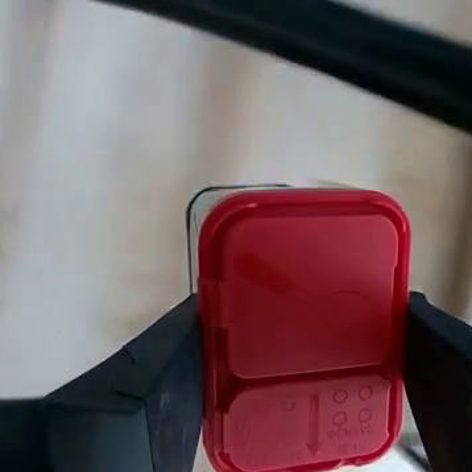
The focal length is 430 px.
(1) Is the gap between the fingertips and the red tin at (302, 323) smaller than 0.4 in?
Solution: no
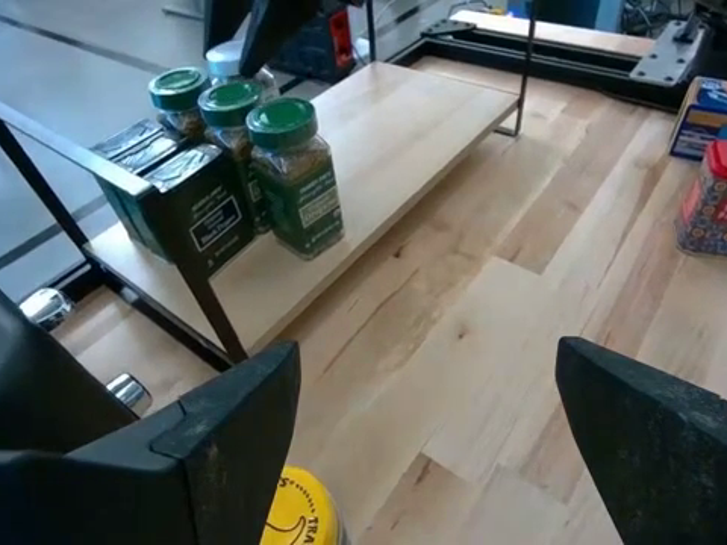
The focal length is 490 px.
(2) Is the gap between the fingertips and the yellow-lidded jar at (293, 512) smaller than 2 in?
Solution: no
